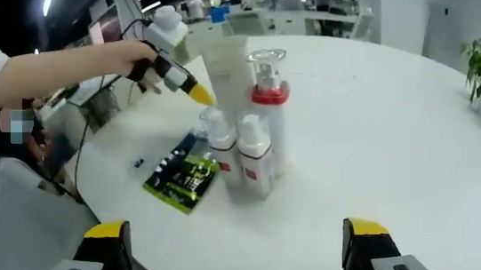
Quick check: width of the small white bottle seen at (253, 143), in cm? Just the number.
3.3
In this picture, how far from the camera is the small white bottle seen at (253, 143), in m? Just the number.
0.180
